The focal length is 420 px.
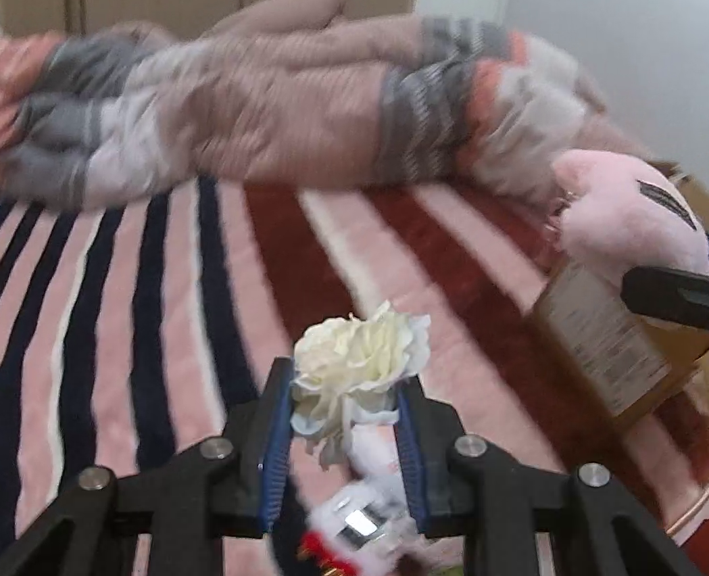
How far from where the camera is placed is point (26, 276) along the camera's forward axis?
36.7 cm

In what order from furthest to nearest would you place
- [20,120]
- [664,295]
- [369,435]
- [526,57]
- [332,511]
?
[526,57]
[20,120]
[369,435]
[332,511]
[664,295]

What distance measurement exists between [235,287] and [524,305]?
0.291 meters

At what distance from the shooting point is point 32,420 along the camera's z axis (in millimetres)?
250

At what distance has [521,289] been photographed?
41.8 cm

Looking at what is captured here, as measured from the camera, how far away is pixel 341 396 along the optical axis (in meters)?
0.099

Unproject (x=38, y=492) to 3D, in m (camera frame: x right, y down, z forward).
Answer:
(-0.228, 0.156, 0.209)

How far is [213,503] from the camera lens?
69mm

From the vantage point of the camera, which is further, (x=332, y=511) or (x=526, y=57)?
(x=526, y=57)

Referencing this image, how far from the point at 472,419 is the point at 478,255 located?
21.2 centimetres

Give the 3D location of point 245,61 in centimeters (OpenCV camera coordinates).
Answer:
(-17.4, -36.1, 57.8)

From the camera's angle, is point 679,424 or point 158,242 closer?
point 679,424

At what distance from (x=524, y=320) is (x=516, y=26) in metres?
2.976

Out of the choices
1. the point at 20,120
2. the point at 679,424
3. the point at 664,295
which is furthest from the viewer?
the point at 20,120

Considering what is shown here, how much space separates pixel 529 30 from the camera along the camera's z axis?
2.308m

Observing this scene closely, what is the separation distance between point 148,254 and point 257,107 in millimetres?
267

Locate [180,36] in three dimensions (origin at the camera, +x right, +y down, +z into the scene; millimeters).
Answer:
(-822, -1179, 1566)

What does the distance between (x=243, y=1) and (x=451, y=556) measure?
2.105m

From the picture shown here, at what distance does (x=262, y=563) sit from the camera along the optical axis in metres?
0.215

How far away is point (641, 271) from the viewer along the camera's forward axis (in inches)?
4.64

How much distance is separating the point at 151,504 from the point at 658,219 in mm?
164

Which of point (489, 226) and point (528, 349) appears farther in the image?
point (489, 226)

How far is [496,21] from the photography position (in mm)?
2524
